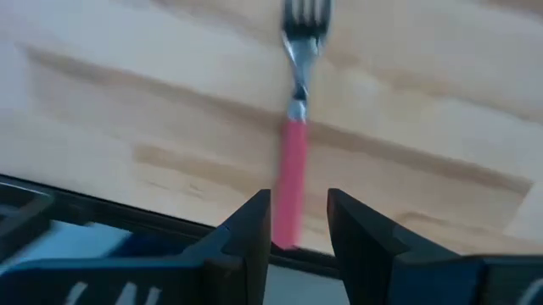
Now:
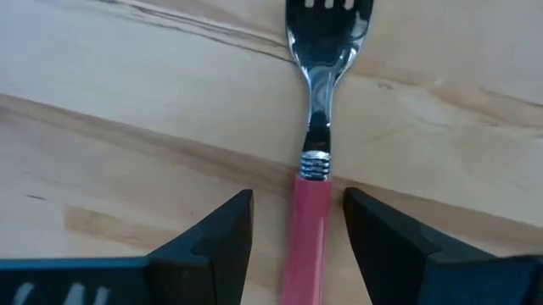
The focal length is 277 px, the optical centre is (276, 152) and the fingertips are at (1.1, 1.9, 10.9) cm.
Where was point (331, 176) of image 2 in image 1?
[308, 122]
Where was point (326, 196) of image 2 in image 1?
[305, 138]
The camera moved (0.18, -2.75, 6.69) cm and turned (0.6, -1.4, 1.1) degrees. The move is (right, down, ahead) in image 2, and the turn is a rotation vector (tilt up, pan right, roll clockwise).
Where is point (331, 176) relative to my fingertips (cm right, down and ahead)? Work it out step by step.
Same point in image 1: (308, 122)
Lens distortion: small
Without the rotation = (308, 122) rotated by (-0.6, 1.4, -1.1) degrees = (314, 124)
Shift in y = 124 - 176 = -52 px
Pixels from centre = 124 - 152 = -28 px
Depth = (focal length * move down - pixels from centre * move ahead) / shift = (277 * (-2.75) - (-28) * 6.69) / (-52) = (-761.75 - (-187.32)) / (-52) = -574.43 / (-52) = 11.0 cm
Right of the camera = (x - centre x) * depth / focal length = (331 - 276) * 11.0 / 277 = 2.2 cm
Down from the camera = (y - centre y) * depth / focal length = (176 - 152) * 11.0 / 277 = 1.0 cm
Offset = (right, down, depth) - fingertips = (2.2, 1.0, 11.0) - (1.1, 1.9, 10.9) = (1.1, -0.9, 0.1) cm
Between the fingers? yes
